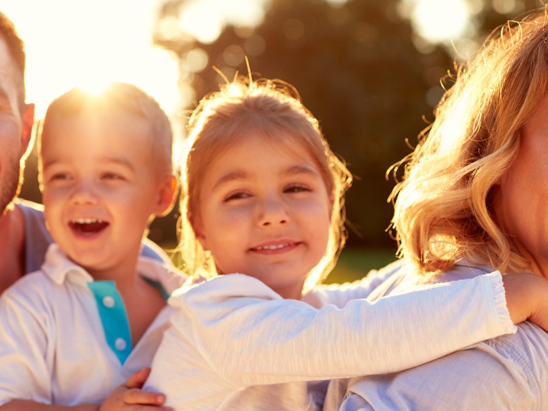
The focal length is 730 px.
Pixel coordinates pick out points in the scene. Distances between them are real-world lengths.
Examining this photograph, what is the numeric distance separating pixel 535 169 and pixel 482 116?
11.8 inches

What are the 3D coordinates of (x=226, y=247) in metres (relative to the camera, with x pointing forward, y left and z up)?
(2.64, 0.17, -0.15)

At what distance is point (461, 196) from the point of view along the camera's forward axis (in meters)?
2.36

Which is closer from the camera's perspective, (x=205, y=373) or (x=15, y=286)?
(x=205, y=373)

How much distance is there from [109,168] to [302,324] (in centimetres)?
119

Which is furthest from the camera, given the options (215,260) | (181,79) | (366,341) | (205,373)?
(181,79)

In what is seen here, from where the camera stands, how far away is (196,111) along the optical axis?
301cm

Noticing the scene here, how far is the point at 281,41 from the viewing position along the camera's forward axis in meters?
28.1

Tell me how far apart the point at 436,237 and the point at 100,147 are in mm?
1349

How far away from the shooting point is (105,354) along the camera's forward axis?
275 centimetres

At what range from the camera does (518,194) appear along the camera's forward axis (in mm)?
2338

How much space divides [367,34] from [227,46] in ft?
17.8

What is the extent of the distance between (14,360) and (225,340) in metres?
0.87

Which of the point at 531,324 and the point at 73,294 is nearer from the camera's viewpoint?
the point at 531,324

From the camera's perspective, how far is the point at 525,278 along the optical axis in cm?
206

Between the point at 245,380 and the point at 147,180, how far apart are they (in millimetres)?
1137

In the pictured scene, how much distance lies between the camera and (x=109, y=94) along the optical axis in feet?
9.85

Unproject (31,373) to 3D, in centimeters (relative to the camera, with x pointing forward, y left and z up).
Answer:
(262, 87, -60)

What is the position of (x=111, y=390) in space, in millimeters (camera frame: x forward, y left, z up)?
(2745, 610, -693)

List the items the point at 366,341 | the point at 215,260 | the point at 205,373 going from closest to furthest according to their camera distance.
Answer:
1. the point at 366,341
2. the point at 205,373
3. the point at 215,260

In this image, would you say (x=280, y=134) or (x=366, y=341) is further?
(x=280, y=134)

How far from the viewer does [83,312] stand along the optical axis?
280cm

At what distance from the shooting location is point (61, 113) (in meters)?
2.97
